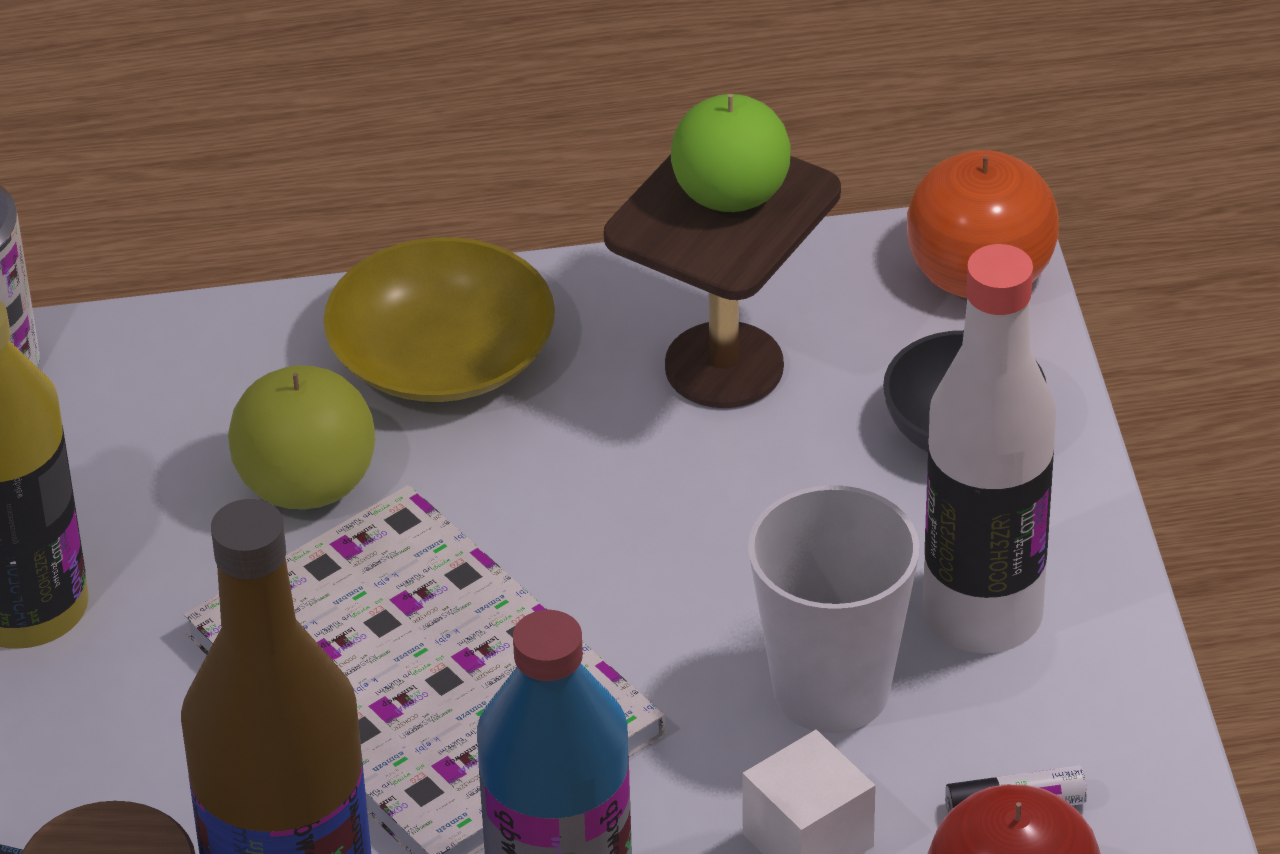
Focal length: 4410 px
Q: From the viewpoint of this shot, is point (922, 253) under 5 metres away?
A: Yep
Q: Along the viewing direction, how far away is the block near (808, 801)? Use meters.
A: 2.05 metres
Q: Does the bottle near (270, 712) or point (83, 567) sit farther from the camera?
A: Point (83, 567)
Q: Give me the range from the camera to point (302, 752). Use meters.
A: 1.88 metres
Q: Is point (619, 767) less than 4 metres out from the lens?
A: Yep
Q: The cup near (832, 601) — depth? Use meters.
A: 2.16 metres
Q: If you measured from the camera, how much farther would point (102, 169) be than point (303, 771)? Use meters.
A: 1.54 metres
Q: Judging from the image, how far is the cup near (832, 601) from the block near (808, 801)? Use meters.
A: 0.14 metres
